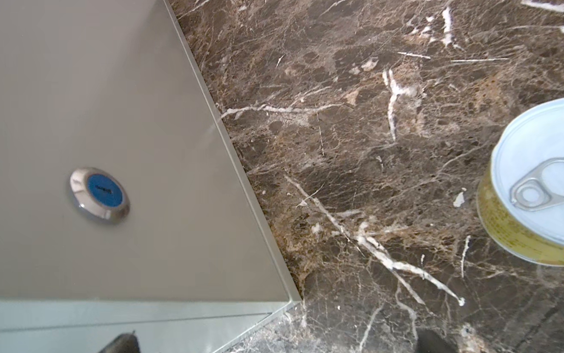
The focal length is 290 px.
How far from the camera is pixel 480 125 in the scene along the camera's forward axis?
0.743 feet

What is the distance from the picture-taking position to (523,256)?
18.3 cm

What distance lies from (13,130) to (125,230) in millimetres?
53

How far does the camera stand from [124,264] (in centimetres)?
11.2

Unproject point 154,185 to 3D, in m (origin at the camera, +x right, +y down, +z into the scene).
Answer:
(-0.072, 0.005, 0.161)

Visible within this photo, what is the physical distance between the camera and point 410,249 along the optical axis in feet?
0.720

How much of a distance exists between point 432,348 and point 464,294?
0.142 meters

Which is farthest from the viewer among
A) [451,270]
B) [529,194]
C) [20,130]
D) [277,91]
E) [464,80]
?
[277,91]

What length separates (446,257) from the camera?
20.8 centimetres

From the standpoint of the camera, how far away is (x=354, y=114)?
10.94 inches

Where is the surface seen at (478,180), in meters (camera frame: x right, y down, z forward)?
(0.145, 0.003, 0.214)

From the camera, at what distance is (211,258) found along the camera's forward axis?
16.9 centimetres

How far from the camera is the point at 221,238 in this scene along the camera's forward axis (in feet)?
0.626

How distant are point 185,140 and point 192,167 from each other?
0.031m

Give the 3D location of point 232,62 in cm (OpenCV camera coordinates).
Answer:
(-6.6, -14.2, 38.5)

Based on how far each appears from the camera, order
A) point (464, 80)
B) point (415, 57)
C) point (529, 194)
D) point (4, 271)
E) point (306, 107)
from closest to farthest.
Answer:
1. point (4, 271)
2. point (529, 194)
3. point (464, 80)
4. point (415, 57)
5. point (306, 107)

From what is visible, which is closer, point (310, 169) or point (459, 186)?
point (459, 186)

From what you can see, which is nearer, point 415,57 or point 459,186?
point 459,186

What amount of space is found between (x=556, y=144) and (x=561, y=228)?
0.136 ft

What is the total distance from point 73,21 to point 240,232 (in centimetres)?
17.7

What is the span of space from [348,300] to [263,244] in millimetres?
81

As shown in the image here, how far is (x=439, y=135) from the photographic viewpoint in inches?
9.35

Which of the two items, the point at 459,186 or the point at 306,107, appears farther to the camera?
the point at 306,107
